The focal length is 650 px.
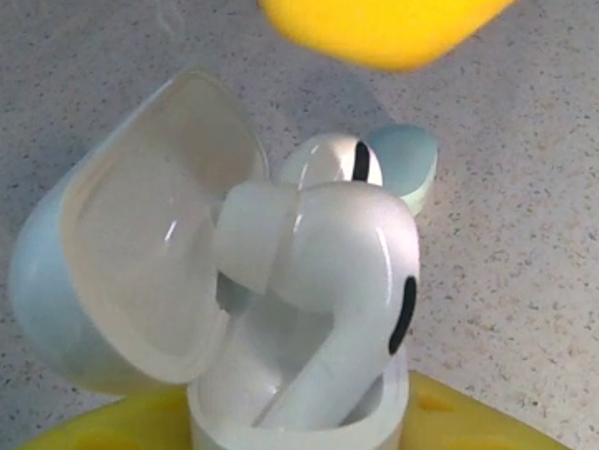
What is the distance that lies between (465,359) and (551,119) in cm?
17.5

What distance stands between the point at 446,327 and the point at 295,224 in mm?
249

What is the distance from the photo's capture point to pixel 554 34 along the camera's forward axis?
44.3 centimetres

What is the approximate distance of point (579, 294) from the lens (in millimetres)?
302

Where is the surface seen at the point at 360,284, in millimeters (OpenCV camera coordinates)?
(6, 5, 61)

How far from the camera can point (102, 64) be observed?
0.483 m

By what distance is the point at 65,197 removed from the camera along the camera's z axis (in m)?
0.055

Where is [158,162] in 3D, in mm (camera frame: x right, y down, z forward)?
(-16, -7, 72)

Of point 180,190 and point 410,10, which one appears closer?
point 410,10

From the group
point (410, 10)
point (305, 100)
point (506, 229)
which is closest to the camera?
point (410, 10)

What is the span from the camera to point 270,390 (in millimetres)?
62

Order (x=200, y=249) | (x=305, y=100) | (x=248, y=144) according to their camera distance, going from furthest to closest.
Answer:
(x=305, y=100) > (x=248, y=144) > (x=200, y=249)

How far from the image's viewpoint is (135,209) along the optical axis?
64 mm

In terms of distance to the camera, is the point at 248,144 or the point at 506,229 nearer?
the point at 248,144

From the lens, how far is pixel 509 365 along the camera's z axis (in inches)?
11.11

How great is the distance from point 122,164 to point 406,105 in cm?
36.1

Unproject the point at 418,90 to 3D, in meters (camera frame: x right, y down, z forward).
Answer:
(0.077, -0.087, 0.417)

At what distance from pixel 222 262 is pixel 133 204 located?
11mm

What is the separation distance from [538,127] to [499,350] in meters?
0.155

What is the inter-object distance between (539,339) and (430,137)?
11.9cm

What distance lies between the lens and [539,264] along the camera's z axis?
12.43 inches

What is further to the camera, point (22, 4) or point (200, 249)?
point (22, 4)

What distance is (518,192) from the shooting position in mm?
349
